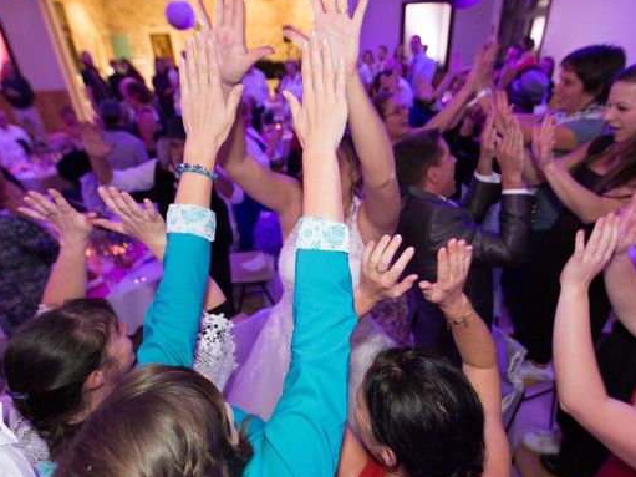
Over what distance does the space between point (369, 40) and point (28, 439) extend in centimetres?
1016

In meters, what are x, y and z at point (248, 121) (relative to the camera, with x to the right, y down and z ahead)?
(-0.73, -1.24, 4.28)

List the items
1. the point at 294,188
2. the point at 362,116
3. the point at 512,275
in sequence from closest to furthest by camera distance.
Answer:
the point at 362,116 → the point at 294,188 → the point at 512,275

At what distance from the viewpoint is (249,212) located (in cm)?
403

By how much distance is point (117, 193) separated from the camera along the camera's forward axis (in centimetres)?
109

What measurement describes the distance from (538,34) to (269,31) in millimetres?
7871

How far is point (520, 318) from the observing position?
266 centimetres

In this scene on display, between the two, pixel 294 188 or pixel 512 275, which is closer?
pixel 294 188

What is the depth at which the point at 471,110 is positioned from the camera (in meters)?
2.99

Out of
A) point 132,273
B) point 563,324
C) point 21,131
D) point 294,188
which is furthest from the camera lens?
point 21,131

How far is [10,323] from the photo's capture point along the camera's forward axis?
2347mm

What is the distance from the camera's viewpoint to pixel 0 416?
0.73m

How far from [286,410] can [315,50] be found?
664 millimetres

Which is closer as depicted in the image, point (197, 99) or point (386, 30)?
point (197, 99)

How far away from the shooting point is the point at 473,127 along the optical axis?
3.15 m

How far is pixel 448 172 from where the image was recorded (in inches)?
69.6

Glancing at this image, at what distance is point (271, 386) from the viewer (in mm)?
1777

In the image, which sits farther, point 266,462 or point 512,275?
point 512,275

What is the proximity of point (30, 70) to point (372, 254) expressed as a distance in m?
10.8

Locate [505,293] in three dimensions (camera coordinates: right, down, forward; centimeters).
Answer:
(151, 44, 320)

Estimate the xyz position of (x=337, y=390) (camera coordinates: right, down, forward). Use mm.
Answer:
(35, 263, 695)

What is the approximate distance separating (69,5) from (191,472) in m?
13.3

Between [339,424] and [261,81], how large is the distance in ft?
22.2
